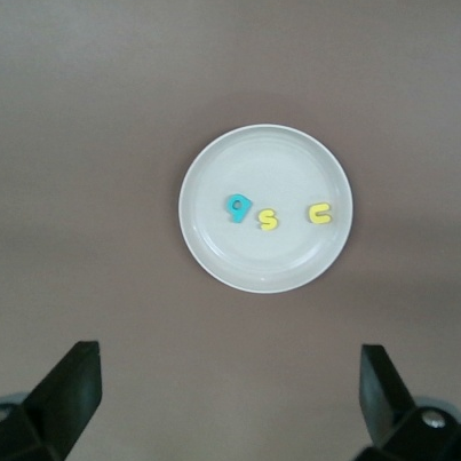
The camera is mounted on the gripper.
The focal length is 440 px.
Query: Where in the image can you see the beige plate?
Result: [267, 151]
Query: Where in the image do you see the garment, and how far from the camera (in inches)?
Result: Not in view
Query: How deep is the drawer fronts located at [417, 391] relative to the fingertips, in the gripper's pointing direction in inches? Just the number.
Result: Not visible
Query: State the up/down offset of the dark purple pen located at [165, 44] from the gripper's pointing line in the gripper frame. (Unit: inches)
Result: No dark purple pen in this image
